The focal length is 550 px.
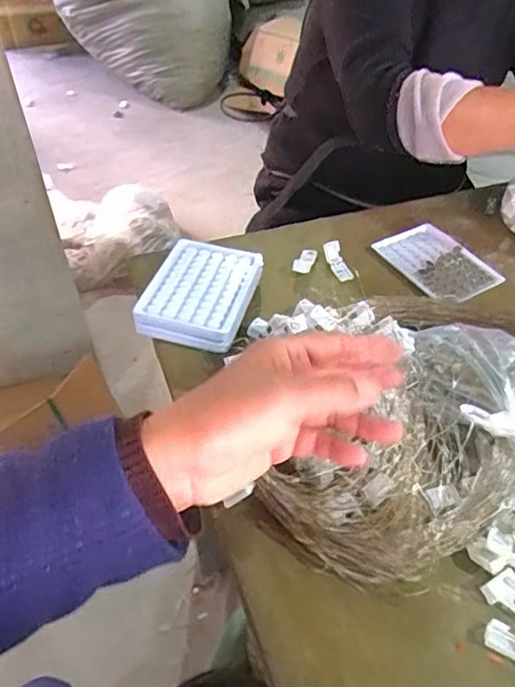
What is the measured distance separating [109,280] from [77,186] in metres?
0.560

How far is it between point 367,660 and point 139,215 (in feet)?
4.761

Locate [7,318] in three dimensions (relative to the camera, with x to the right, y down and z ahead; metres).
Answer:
(-0.471, -0.047, 1.046)

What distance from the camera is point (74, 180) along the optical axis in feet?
6.386

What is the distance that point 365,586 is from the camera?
0.396 m

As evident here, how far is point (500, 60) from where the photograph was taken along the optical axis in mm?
813

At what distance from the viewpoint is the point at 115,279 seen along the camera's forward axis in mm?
1599

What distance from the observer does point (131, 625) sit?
1.021 meters

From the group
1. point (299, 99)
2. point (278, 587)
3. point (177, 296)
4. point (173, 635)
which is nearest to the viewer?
point (278, 587)

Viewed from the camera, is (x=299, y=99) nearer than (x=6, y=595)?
No

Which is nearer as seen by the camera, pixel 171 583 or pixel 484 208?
pixel 484 208

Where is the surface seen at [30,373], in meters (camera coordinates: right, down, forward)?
(-0.476, 0.063, 1.165)

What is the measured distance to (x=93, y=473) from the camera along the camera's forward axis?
267 mm

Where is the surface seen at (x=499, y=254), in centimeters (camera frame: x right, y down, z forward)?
(30.0, -11.1, 67.9)

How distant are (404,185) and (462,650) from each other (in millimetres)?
752

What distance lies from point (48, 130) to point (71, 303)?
147.4 cm

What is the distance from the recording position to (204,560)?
1080 mm

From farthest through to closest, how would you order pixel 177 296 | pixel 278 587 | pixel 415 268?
pixel 415 268
pixel 177 296
pixel 278 587

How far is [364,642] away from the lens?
14.78 inches

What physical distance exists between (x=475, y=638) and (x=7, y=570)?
307 millimetres

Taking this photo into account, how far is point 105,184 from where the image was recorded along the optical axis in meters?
2.005

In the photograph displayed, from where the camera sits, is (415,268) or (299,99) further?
(299,99)

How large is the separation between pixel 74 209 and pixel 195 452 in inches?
58.99
